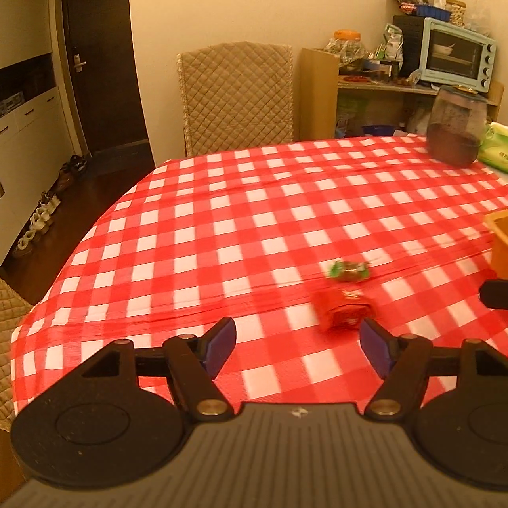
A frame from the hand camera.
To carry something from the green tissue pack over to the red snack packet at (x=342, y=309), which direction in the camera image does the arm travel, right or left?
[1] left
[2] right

1

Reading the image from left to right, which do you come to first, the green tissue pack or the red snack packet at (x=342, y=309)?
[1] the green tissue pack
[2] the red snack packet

2

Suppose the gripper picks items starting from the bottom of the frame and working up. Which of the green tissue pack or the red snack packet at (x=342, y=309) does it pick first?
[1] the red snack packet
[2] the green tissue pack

1

